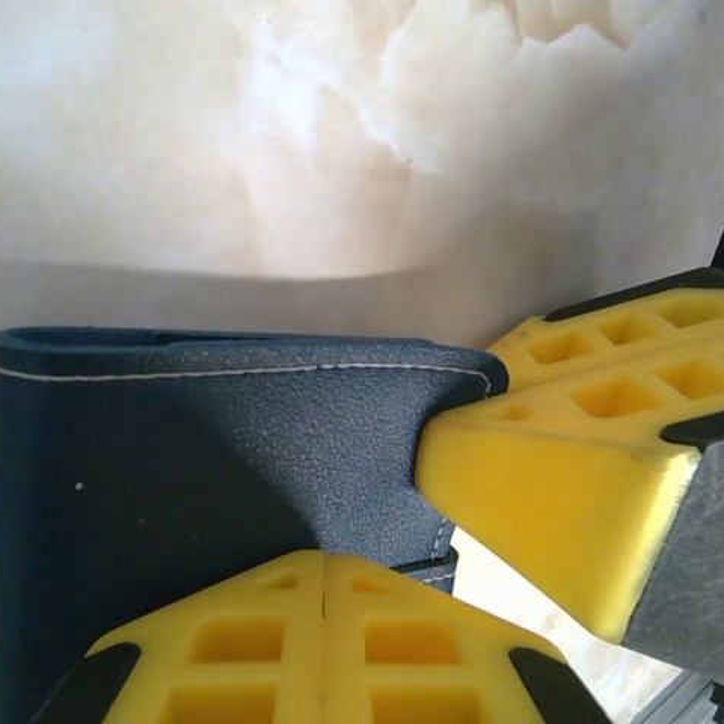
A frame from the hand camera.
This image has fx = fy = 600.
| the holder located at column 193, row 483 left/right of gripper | left |
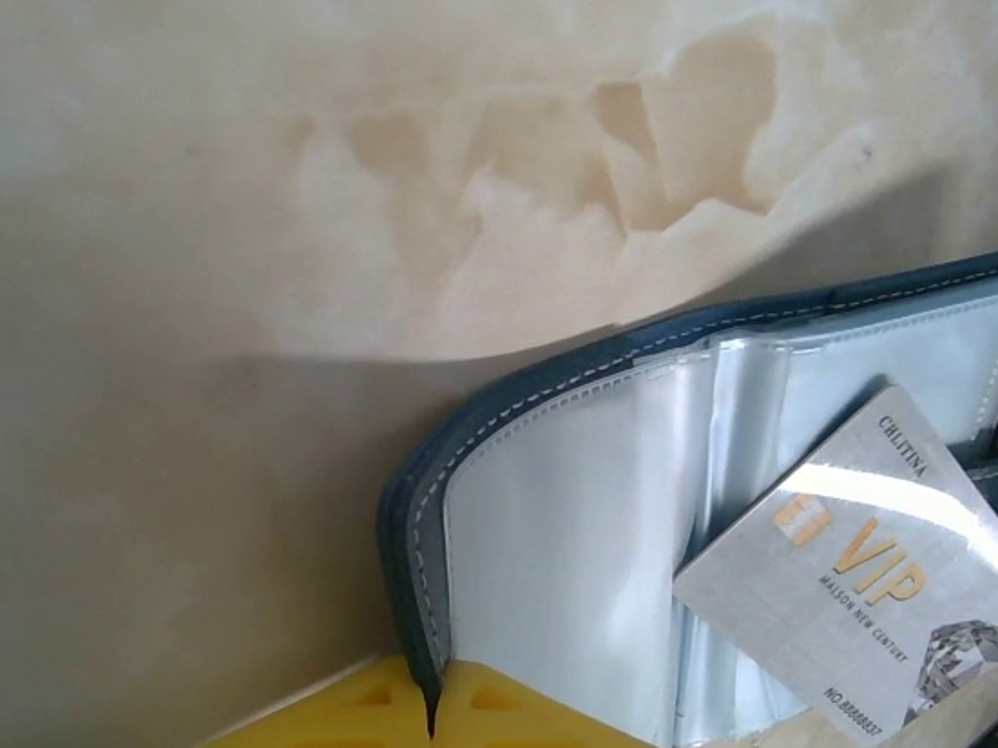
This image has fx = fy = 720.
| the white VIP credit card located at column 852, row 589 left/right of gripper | right |
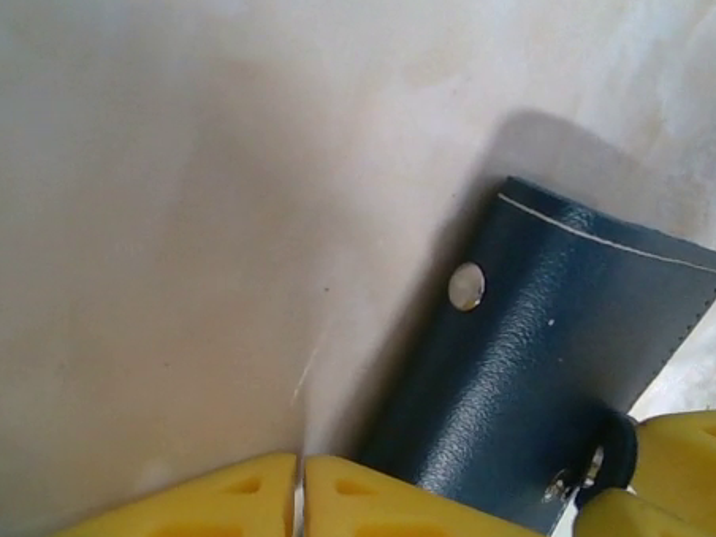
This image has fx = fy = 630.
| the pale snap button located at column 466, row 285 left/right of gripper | right |
